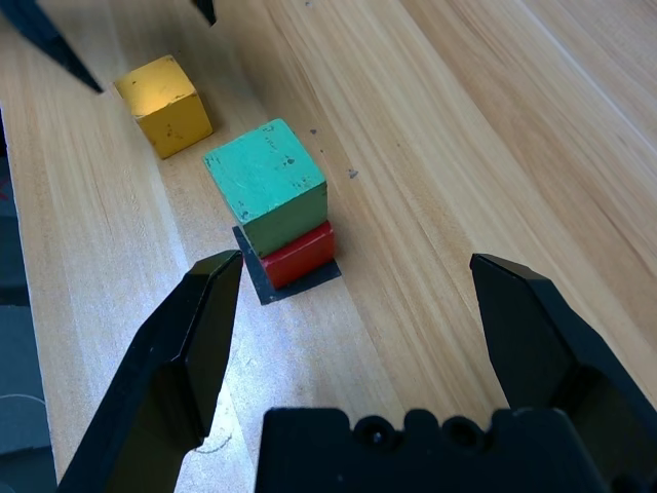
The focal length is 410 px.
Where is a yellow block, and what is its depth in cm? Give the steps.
Pixel: (164, 106)
Edges: (138, 123), (194, 88)
Size in the image = √((194 - 138)² + (123 - 88)²) = 66 px
Physical size ≈ 4.0 cm
Distance from the camera = focal length · physical size / size in the image = 410 · 4.0 / 66 = 24.8 cm
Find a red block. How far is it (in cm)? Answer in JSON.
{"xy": [300, 255], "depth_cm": 21.1}
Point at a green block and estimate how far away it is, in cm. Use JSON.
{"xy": [270, 186], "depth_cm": 17.6}
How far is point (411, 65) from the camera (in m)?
0.307
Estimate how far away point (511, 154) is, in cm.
27.3
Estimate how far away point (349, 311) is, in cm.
23.0
